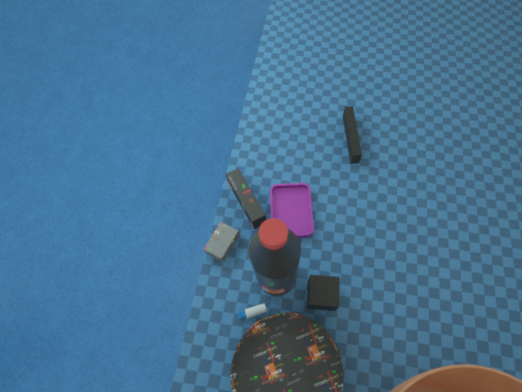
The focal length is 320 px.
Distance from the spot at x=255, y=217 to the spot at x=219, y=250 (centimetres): 8 cm
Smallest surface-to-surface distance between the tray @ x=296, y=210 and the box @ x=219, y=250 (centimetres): 5 cm
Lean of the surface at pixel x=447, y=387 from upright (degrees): 15°
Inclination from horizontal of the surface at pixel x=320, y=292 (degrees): 0°
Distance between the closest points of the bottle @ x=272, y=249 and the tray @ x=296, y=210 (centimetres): 3 cm
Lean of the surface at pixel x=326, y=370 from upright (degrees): 70°
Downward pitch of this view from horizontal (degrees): 62°
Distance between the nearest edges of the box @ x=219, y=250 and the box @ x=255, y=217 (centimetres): 2 cm
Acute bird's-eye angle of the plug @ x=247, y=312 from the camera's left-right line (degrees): 16°
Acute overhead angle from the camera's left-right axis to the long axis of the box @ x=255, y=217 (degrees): 63°
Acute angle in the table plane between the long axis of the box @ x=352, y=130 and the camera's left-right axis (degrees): 88°
